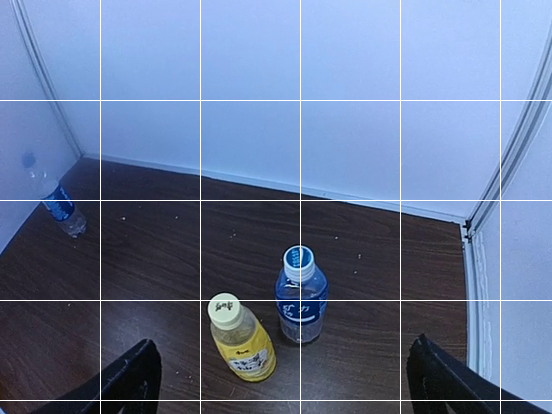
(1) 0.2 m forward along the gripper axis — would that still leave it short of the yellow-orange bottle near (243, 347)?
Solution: no
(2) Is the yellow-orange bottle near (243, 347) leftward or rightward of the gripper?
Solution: left
